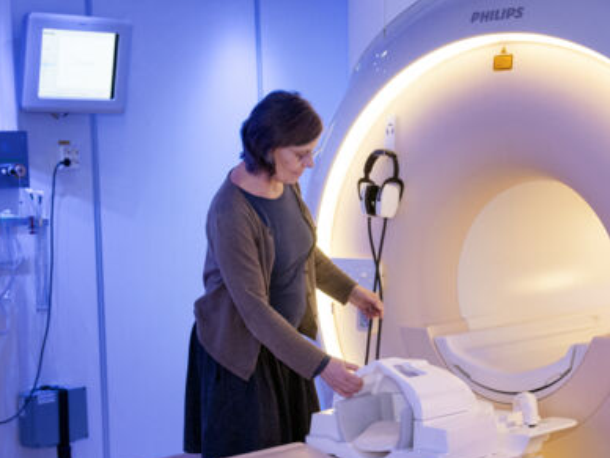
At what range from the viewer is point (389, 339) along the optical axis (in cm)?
345

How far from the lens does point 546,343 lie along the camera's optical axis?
349 centimetres

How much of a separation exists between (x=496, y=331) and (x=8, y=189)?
2152 millimetres

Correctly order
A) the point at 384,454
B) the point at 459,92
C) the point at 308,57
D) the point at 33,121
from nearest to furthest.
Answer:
the point at 384,454
the point at 459,92
the point at 33,121
the point at 308,57

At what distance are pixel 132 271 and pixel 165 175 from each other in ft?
1.44

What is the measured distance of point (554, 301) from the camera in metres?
3.67

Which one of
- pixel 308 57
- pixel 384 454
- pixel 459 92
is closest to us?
pixel 384 454

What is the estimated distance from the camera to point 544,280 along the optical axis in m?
3.66

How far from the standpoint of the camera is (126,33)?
4.98m

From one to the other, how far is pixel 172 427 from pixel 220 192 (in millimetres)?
2660

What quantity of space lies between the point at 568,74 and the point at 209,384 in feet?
3.85

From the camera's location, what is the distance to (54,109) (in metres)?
4.82

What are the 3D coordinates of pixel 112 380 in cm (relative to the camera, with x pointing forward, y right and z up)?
(511, -79, -62)

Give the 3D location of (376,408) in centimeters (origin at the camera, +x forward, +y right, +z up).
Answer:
(278, 16, -41)

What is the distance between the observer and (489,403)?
2908 mm

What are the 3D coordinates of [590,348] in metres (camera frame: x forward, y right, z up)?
(3.01, 0.71, -0.30)

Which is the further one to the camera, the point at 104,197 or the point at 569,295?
the point at 104,197

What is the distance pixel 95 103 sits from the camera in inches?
193

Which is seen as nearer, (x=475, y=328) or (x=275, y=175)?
(x=275, y=175)

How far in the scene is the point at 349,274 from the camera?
3564 mm

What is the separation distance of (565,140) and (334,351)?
3.27 ft

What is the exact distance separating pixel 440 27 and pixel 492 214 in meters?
0.59

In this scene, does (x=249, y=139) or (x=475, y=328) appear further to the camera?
(x=475, y=328)
